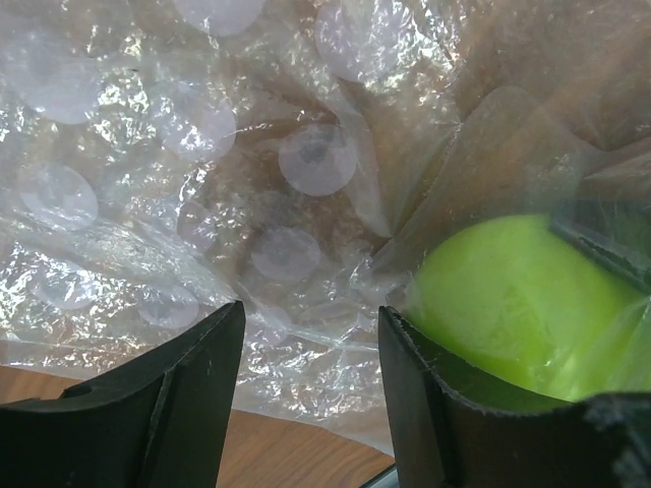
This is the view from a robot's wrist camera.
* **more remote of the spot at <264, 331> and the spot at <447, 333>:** The spot at <264, 331>
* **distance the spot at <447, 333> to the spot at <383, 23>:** 9.7 centimetres
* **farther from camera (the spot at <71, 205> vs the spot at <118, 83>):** The spot at <71, 205>
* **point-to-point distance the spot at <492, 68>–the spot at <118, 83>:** 11.5 centimetres
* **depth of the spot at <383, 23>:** 11.2 centimetres
